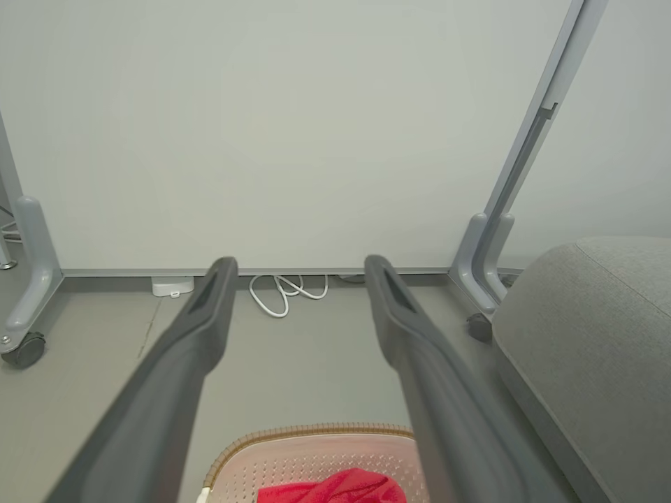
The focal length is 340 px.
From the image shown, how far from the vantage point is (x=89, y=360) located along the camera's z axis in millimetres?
594

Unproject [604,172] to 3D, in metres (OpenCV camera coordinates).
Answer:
(0.651, -0.191, 0.844)

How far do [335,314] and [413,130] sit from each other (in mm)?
437

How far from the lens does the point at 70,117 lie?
0.520 metres

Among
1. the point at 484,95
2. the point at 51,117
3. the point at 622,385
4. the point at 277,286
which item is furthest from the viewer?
the point at 277,286

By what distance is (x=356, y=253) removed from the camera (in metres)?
0.820

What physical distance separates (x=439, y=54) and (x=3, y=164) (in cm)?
79.4

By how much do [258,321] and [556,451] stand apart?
1.877 ft

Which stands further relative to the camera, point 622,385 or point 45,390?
point 45,390

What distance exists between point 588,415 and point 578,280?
7.32 inches

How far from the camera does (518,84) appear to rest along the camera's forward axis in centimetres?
67.7

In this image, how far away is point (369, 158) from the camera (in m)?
0.691

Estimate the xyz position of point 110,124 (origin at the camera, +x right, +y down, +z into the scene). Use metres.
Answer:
(-0.381, -0.217, 0.541)

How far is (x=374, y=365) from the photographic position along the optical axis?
0.710 metres

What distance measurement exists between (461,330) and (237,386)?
1.755ft

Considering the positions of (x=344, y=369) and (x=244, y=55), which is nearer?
(x=244, y=55)

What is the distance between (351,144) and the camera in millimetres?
665

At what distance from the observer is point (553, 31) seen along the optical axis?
0.633 m

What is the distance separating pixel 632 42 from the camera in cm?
66.7

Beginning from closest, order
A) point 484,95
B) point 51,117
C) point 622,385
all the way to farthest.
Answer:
point 622,385, point 51,117, point 484,95

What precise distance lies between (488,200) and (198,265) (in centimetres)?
68.7

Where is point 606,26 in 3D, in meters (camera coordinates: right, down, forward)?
(0.517, -0.430, 0.641)

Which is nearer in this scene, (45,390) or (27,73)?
(27,73)
